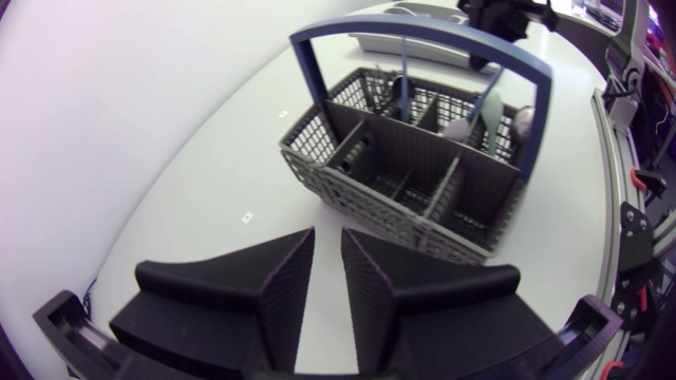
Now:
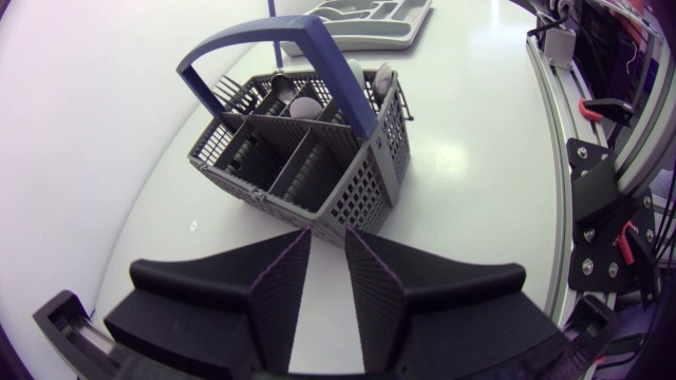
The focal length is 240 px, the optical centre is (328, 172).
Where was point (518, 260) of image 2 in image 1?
[571, 292]
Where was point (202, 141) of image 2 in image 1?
[297, 129]
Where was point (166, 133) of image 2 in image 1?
[209, 103]
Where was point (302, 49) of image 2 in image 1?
[535, 93]
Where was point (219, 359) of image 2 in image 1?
on the gripper
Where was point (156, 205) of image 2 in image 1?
[193, 182]
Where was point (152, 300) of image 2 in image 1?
on the gripper
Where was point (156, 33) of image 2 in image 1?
out of view
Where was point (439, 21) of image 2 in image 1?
hidden
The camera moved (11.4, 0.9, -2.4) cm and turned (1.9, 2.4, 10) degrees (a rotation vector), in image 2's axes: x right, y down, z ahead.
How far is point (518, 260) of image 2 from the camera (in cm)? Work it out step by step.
Same point in image 1: (571, 292)
Lens distortion: too large to triangulate
Depth by eye: about 16.6 cm
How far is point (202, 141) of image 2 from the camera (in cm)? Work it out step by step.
Same point in image 1: (297, 129)
Lens distortion: too large to triangulate
Depth by eye: about 27.8 cm
